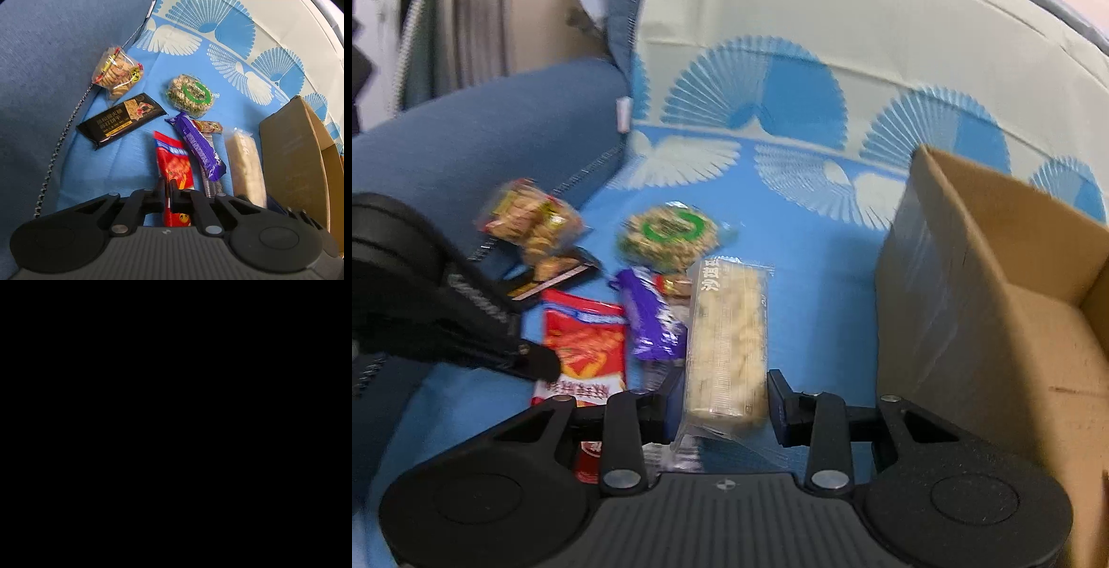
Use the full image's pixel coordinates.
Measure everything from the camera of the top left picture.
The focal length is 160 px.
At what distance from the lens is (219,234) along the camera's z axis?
0.056m

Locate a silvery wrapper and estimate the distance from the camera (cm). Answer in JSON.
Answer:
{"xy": [212, 185], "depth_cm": 20.2}

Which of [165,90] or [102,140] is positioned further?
[165,90]

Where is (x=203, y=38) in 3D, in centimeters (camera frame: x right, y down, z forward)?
(10.6, -31.1, 38.7)

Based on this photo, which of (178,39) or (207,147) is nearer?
(207,147)

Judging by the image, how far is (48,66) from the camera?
0.257 feet

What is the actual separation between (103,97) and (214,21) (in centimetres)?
38.0

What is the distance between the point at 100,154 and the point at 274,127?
1.086 ft

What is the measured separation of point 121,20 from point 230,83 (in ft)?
1.015

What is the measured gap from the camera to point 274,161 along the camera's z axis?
10.17 inches

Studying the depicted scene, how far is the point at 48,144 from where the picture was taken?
112mm

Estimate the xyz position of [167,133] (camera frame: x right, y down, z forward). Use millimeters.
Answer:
(-1, -14, 232)

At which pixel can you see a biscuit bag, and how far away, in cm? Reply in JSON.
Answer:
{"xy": [117, 73], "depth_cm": 17.6}

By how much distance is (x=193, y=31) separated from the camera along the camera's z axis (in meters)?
0.374

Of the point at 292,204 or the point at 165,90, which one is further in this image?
the point at 165,90

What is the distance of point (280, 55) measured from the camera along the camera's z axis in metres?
0.377

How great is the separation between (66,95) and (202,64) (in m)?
0.346

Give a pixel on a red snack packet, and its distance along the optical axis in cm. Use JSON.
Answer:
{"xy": [174, 163], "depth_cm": 16.7}

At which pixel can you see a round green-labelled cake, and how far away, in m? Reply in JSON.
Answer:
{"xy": [190, 94], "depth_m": 0.250}

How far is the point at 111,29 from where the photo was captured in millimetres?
152

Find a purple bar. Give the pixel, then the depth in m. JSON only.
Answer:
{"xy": [198, 146], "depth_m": 0.206}

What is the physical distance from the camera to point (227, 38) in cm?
37.8

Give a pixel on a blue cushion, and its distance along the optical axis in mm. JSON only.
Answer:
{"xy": [43, 86], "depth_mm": 81}
